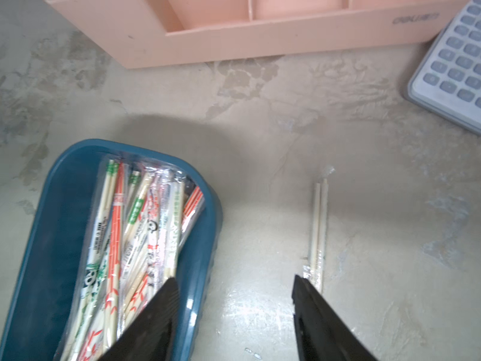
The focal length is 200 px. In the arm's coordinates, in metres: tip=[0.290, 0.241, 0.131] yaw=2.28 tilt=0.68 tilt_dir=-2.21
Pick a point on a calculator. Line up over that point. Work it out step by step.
Calculator: pixel (469, 81)
Spot straight below the gripper: (257, 256)
Gap right in the image ≈ 0.181 m
Gap up in the image ≈ 0.140 m
Image right, in the arm's axes = (cos(yaw), sin(yaw)) = (cos(2.28), sin(2.28)) = (-0.651, 0.759)
Image up, in the arm's axes = (-sin(yaw), cos(yaw)) = (-0.759, -0.651)
Move = gap right × image right + gap up × image up = 0.181 × (-0.651, 0.759) + 0.140 × (-0.759, -0.651) = (-0.224, 0.046) m
New position = tip + move = (0.290, 0.241) + (-0.224, 0.046) = (0.066, 0.287) m
Length of the move = √((-0.224)² + 0.046²) = 0.229 m
Lined up already (within 0.02 m)? 0.229 ≥ 0.02, so no
